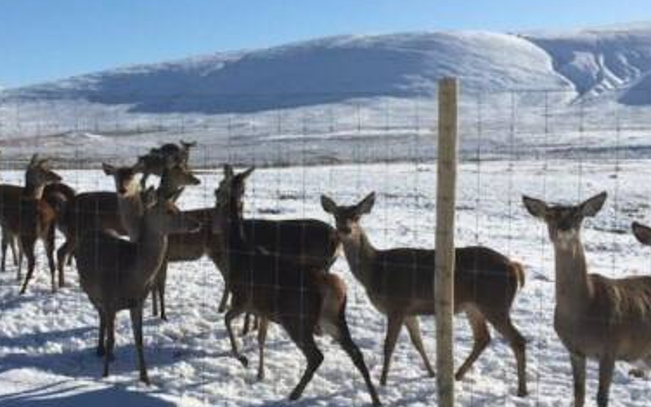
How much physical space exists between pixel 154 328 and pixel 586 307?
524cm

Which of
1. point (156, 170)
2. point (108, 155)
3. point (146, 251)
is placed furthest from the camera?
point (108, 155)

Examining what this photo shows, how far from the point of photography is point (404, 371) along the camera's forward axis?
911 centimetres

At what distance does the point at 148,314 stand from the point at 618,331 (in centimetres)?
599

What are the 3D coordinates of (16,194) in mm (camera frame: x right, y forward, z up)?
(-4903, 13831, 134)

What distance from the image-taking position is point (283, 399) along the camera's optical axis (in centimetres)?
816

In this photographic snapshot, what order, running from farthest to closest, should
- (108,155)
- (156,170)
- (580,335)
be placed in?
(108,155) > (156,170) > (580,335)

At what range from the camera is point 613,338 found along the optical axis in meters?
7.30

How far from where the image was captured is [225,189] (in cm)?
997

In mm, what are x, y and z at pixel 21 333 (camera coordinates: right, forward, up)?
(-3523, 10139, -1512)

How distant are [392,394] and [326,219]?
11512 mm

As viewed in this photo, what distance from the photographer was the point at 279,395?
327 inches

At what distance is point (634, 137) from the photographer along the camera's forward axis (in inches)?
2458

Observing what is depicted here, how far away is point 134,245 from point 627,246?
34.2 ft

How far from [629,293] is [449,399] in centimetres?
193

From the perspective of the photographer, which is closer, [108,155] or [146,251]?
[146,251]

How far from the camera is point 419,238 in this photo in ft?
57.0

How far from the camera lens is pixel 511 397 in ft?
27.5

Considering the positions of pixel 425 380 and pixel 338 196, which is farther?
pixel 338 196

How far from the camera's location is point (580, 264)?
7336 mm

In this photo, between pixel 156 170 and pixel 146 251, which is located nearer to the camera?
pixel 146 251

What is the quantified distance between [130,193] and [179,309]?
5.60 feet

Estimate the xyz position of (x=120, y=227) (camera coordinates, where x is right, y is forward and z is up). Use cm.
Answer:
(-304, 1305, -36)
